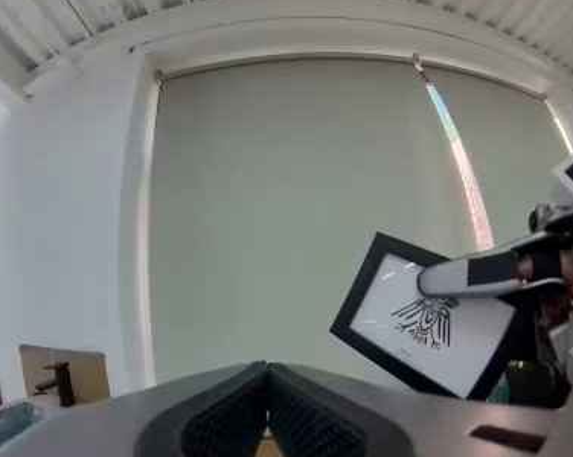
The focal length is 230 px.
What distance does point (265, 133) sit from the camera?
1.190m

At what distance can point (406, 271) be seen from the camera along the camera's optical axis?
0.197m

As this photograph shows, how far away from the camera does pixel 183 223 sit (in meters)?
1.035

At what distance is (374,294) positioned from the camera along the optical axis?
21.4cm

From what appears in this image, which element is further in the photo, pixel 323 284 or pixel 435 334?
pixel 323 284

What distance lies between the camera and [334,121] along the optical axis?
1235 millimetres

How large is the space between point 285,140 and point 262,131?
0.442 ft

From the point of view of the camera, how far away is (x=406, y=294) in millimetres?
196

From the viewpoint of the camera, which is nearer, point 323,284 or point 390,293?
point 390,293

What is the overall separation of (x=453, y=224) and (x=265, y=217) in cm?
100.7

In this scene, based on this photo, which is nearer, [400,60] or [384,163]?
[384,163]

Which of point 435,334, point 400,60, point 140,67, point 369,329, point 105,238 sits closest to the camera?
point 435,334

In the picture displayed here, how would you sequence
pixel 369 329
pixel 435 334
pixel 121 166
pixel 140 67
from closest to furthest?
pixel 435 334
pixel 369 329
pixel 121 166
pixel 140 67

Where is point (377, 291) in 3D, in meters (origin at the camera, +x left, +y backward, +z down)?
(-0.089, -0.213, 0.060)

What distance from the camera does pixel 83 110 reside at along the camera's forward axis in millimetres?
997

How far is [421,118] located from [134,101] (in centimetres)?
166.2

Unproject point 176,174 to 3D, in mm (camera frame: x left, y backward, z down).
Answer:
(565, -1105, -289)

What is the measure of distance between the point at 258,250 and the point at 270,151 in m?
0.518

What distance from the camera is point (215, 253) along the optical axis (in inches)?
39.53

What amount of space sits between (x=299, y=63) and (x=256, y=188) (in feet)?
3.132

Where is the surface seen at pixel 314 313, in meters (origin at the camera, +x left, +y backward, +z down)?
(-0.127, -0.963, 0.368)

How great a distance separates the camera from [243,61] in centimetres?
132.1

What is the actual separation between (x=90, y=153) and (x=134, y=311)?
824 mm
